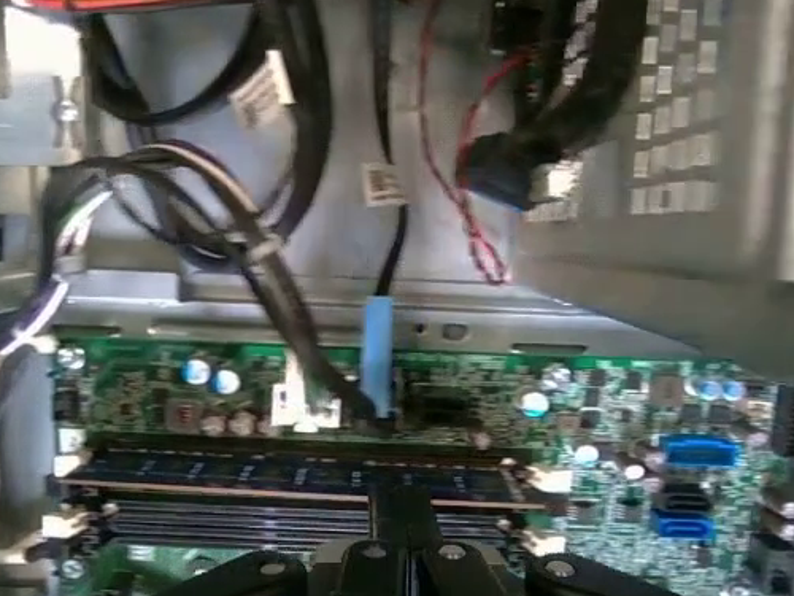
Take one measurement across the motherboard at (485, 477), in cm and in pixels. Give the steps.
Physical size ≈ 23.3 cm
Endpoints: (60, 475), (784, 479)
Apparent size = √((784 − 60)² + (479 − 475)²) = 724 px
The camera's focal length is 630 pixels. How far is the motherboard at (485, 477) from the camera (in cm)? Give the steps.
Distance from the camera = focal length × physical size / apparent size = 630 × 23.3 / 724 = 20.3 cm
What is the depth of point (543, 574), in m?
0.105
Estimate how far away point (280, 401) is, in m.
0.182
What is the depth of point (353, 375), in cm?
19.8
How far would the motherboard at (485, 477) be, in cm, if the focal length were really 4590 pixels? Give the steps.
Distance from the camera = focal length × physical size / apparent size = 4590 × 23.3 / 724 = 147.7 cm
